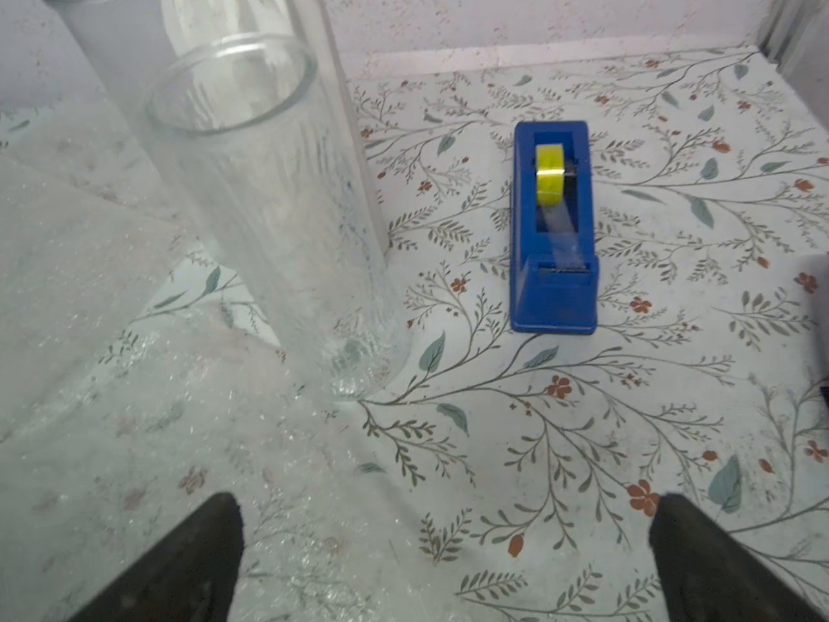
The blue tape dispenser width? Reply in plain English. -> It's about 5.6 cm across.
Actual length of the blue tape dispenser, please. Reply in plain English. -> It's about 15.5 cm long.
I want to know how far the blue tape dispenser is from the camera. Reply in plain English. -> The blue tape dispenser sits about 26.9 cm away.
